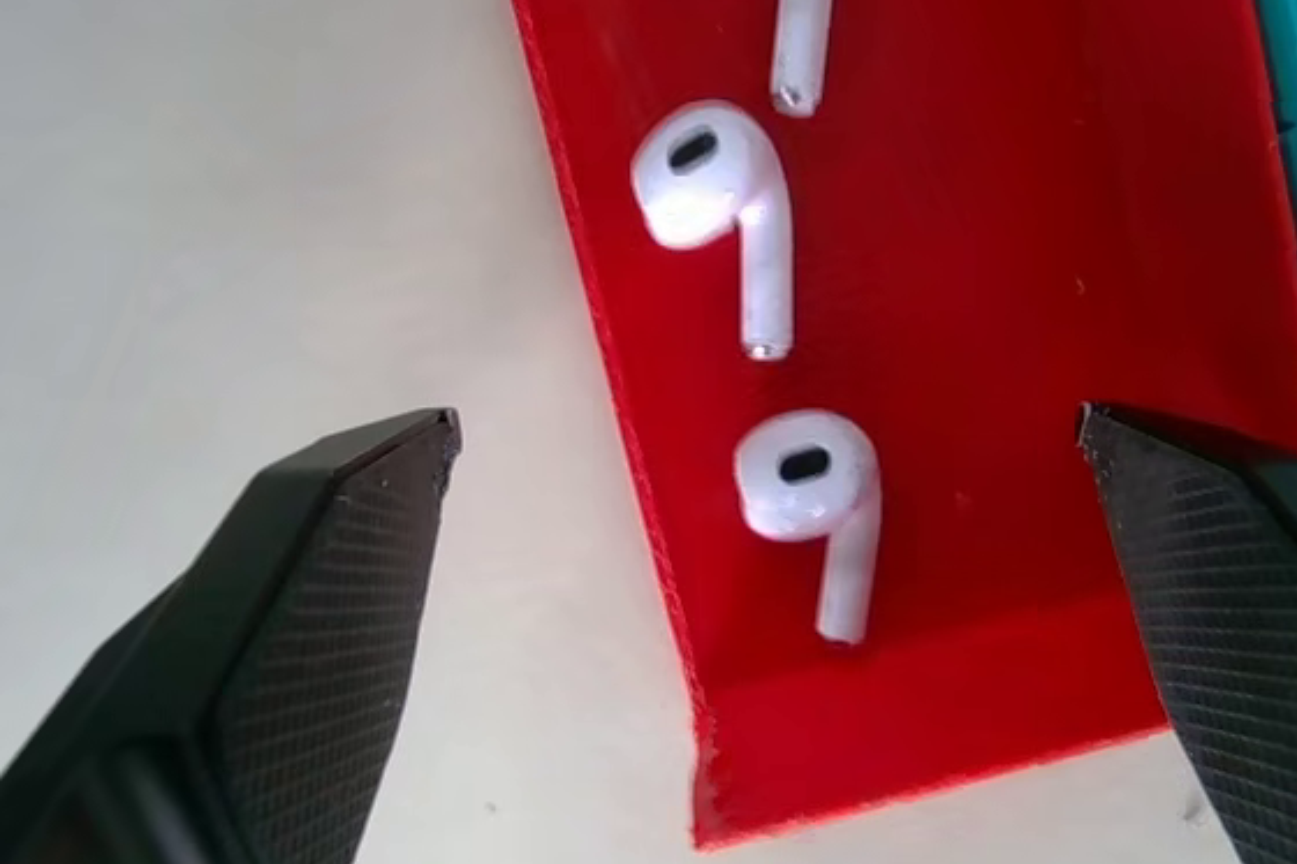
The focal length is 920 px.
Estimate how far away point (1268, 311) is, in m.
0.102
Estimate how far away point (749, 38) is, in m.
0.138
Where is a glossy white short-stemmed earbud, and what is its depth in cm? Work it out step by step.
Position in the image: (804, 466)
Edges: (749, 526), (878, 526)
Apparent span = 878 - 749 = 129 px
Physical span ≈ 1.9 cm
Depth = focal length × physical span / apparent span = 920 × 1.9 / 129 = 13.6 cm
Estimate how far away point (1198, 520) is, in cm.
7.9
